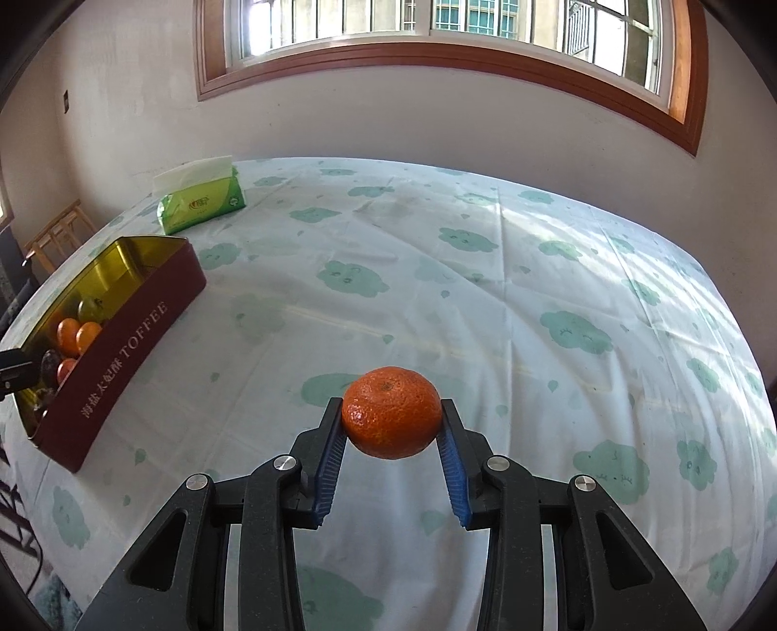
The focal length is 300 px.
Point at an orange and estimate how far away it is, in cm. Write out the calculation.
Position in the image: (392, 410)
Opposite edges: (342, 413), (441, 413)
Size in pixels = 441 − 342 = 99 px
Physical size ≈ 3.6 cm
Distance = focal length × physical size ÷ size in pixels = 300 × 3.6 ÷ 99 = 10.9 cm
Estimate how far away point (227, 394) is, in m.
0.174
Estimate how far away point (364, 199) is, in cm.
37.7
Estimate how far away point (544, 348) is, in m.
0.203
